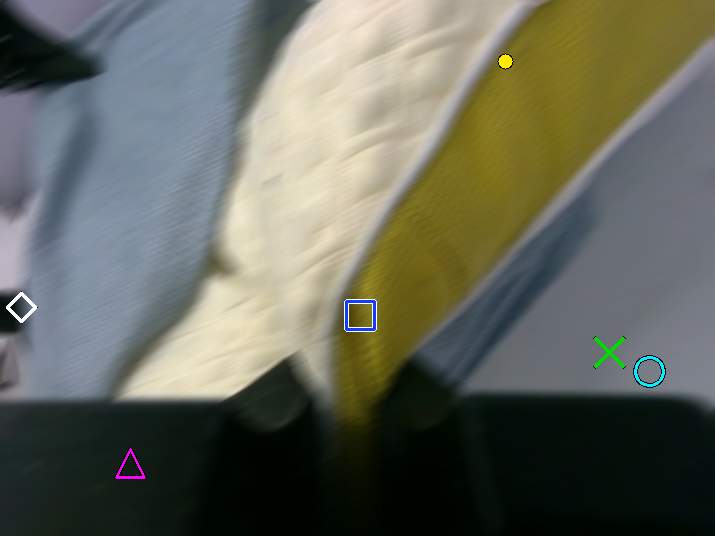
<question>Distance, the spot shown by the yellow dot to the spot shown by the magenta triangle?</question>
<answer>9.5 cm</answer>
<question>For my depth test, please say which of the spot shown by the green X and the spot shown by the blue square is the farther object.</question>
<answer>the spot shown by the green X</answer>
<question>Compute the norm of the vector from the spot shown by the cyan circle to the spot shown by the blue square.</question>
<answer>24.5 cm</answer>
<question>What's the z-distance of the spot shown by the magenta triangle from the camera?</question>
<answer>3.1 cm</answer>
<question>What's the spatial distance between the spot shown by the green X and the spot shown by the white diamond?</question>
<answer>70.1 cm</answer>
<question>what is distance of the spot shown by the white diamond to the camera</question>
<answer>60.2 cm</answer>
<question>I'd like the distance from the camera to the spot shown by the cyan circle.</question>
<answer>25.4 cm</answer>
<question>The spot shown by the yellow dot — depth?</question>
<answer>9.1 cm</answer>
